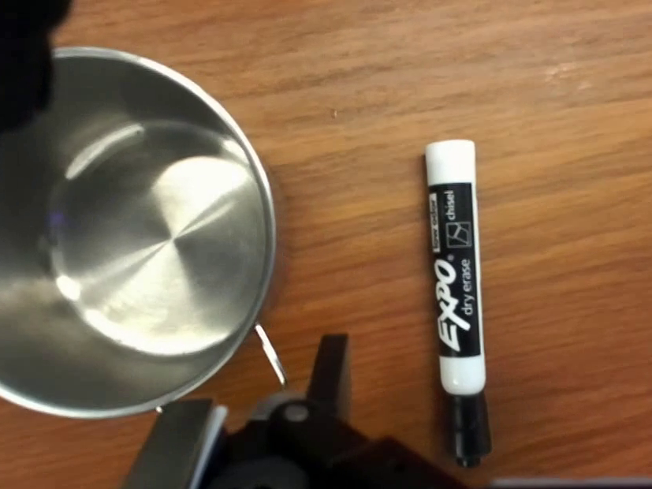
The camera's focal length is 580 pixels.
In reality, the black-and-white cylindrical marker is 0.017 m wide.
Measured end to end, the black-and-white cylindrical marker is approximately 0.129 m.
